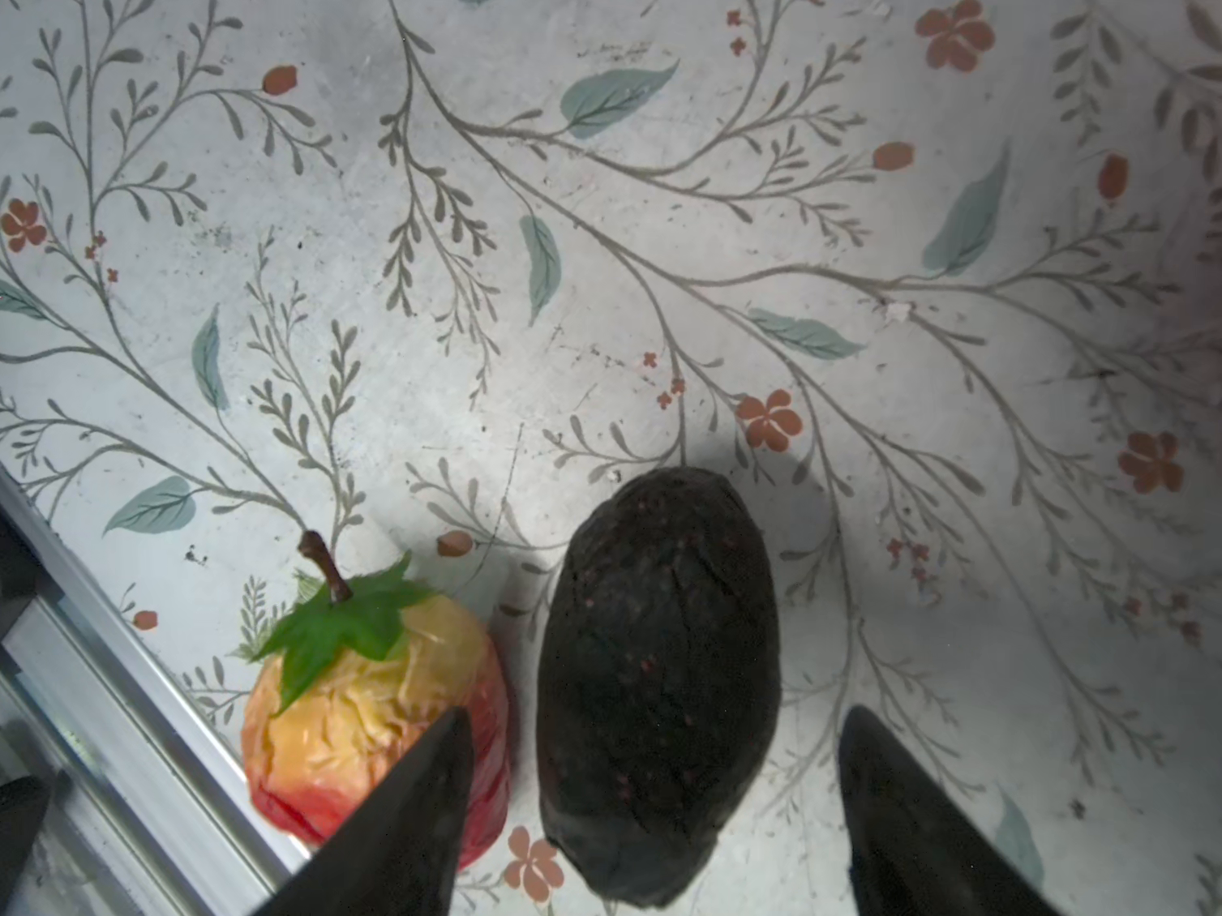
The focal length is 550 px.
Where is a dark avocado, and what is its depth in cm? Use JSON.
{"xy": [656, 717], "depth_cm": 9.6}
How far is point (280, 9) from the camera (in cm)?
15.4
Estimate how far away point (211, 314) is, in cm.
16.1
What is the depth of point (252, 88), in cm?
15.7
